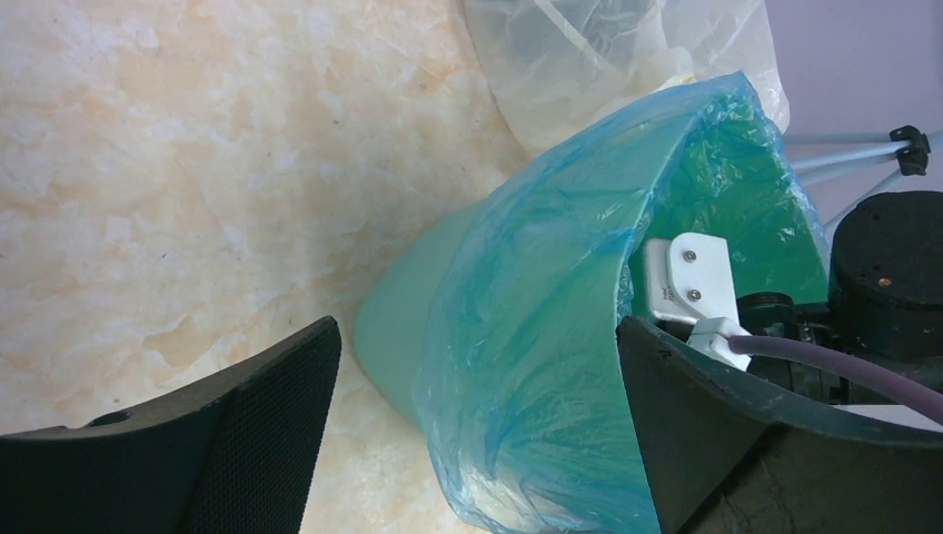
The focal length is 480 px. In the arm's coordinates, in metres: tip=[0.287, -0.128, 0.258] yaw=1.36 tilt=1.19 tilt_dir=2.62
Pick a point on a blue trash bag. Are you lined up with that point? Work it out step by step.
Blue trash bag: pixel (558, 284)
Spot straight below the gripper: (267, 352)
Gap right in the image ≈ 0.048 m
Gap up in the image ≈ 0.021 m
Image right, in the arm's axes = (cos(yaw), sin(yaw)) = (cos(1.36), sin(1.36)) = (0.209, 0.978)
Image up, in the arm's axes = (-sin(yaw), cos(yaw)) = (-0.978, 0.209)
Move = gap right × image right + gap up × image up = 0.048 × (0.209, 0.978) + 0.021 × (-0.978, 0.209) = (-0.011, 0.051) m
New position = tip + move = (0.287, -0.128) + (-0.011, 0.051) = (0.276, -0.077) m
Length of the move = √((-0.011)² + 0.051²) = 0.052 m
Lined up (within 0.02 m)? 0.052 ≥ 0.02, so no
